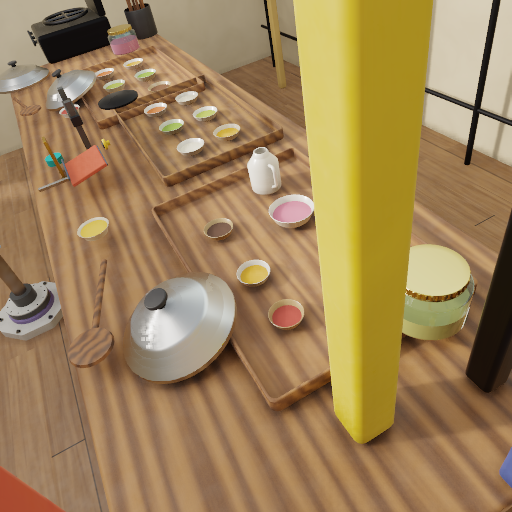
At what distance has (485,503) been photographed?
721 millimetres

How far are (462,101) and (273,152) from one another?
149.7cm

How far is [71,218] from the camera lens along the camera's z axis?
1.550 meters

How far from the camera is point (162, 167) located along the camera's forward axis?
5.545 ft

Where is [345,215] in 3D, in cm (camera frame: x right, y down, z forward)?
(9.2, -4.2, 45.3)

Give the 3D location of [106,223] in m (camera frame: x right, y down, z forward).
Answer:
(-0.470, -0.102, 1.381)

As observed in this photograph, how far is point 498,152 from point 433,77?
0.640 metres

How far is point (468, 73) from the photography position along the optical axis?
2.567m

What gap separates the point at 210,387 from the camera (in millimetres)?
965

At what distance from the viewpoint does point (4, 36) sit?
3.468 meters

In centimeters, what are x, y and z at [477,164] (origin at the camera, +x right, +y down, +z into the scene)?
(134.1, -55.4, 265.6)

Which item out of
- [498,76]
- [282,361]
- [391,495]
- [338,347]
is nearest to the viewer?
[338,347]

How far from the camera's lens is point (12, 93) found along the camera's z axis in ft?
8.743

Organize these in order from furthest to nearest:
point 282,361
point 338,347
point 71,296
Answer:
point 71,296 > point 282,361 > point 338,347

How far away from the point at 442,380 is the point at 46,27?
3315 millimetres

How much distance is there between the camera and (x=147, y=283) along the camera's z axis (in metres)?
1.241

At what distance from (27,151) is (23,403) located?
3.747 ft

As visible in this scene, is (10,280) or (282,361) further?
(10,280)

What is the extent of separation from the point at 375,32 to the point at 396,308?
358mm

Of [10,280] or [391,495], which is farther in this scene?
[10,280]

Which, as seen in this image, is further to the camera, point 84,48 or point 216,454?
point 84,48

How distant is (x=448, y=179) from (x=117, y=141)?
1873 millimetres

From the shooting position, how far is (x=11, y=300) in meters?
2.311
